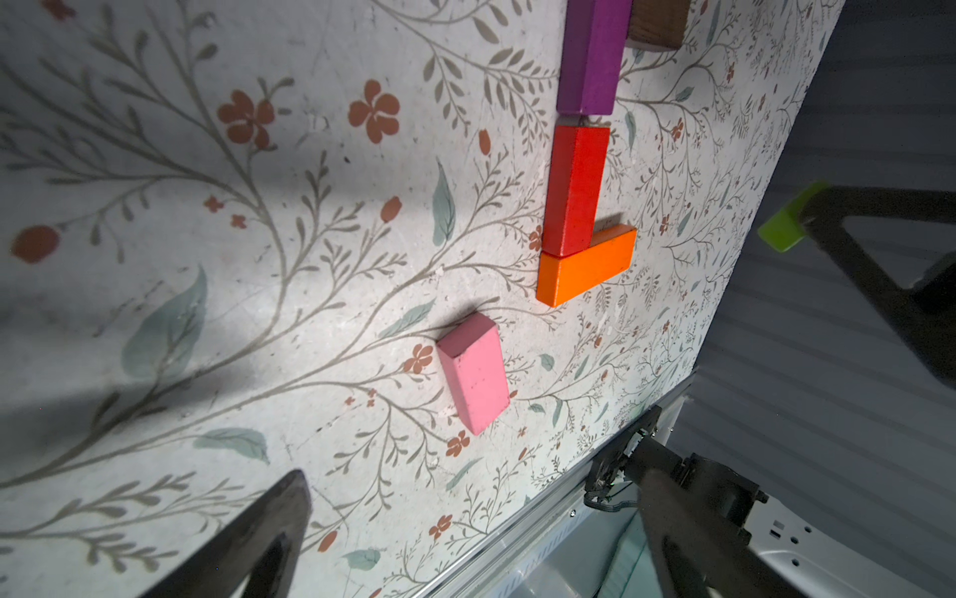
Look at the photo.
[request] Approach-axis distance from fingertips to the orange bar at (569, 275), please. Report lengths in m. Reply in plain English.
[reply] Depth-wise, along the approach, the orange bar at (569, 275) lies in front of the fingers by 0.113 m.
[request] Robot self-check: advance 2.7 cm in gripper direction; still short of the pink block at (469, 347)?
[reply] yes
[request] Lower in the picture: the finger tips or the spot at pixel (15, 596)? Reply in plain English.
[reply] In the picture, the spot at pixel (15, 596) appears lower than the finger tips.
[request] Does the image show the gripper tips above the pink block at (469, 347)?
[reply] No.
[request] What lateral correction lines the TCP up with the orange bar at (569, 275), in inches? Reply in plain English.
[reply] The lateral offset of the orange bar at (569, 275) from the gripper fingertips is 2.1 in right.
